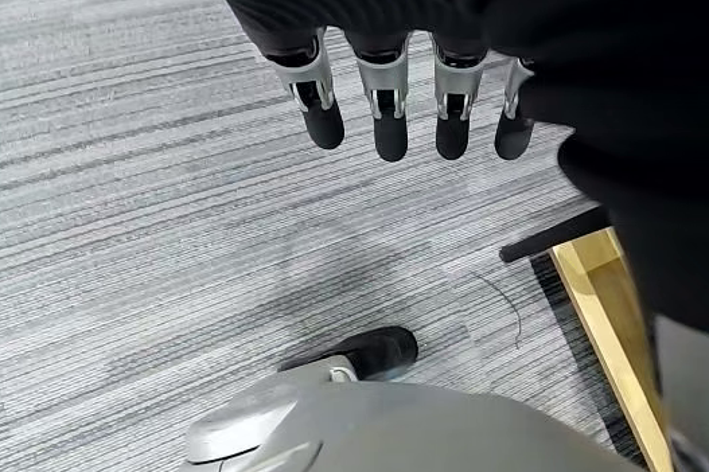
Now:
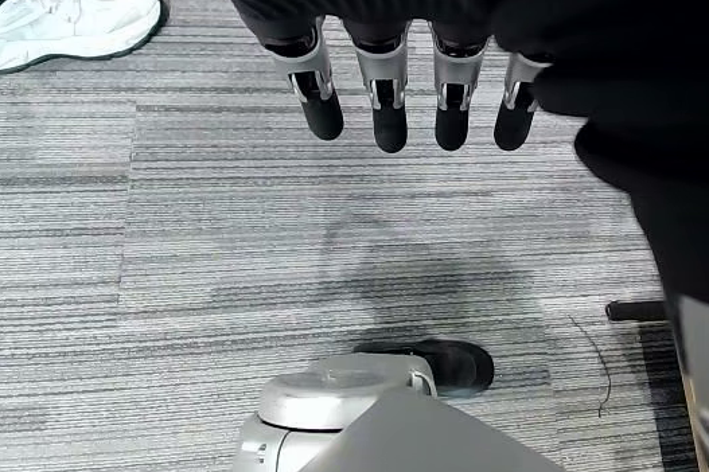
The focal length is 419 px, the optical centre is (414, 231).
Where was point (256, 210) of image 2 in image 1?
[128, 269]
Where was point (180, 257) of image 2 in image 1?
[59, 343]
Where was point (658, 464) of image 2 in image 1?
[576, 371]
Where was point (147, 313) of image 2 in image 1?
[41, 412]
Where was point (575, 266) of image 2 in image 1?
[464, 226]
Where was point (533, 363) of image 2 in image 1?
[450, 324]
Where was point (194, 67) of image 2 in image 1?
[8, 137]
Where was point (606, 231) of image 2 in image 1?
[482, 187]
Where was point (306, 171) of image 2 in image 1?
[172, 212]
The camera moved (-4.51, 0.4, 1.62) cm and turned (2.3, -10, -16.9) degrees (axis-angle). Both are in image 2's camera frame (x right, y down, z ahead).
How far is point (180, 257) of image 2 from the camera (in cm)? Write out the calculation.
Same point in image 1: (59, 343)
Lens distortion: small
With the camera's turn undone = (59, 343) rotated by (-2.3, 10, 16.9) degrees = (150, 260)
Parallax in x = 150 - 180 = -30 px
Pixels from centre = 150 - 414 = -264 px
Depth = (focal length * move right - pixels from centre * move ahead) / parallax = (419 * (-4.51) - (-264) * 1.62) / (-30) = (-1889.69 - (-427.68)) / (-30) = -1462.01 / (-30) = 48.7 cm
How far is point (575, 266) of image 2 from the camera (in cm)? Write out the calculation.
Same point in image 1: (464, 226)
Lens distortion: small
With the camera's turn undone = (464, 226) rotated by (-2.3, 10, 16.9) degrees = (536, 269)
Parallax in x = 536 - 575 = -39 px
Pixels from centre = 536 - 414 = 122 px
Depth = (focal length * move right - pixels from centre * move ahead) / parallax = (419 * (-4.51) - 122 * 1.62) / (-39) = (-1889.69 - 197.64) / (-39) = -2087.33 / (-39) = 53.5 cm
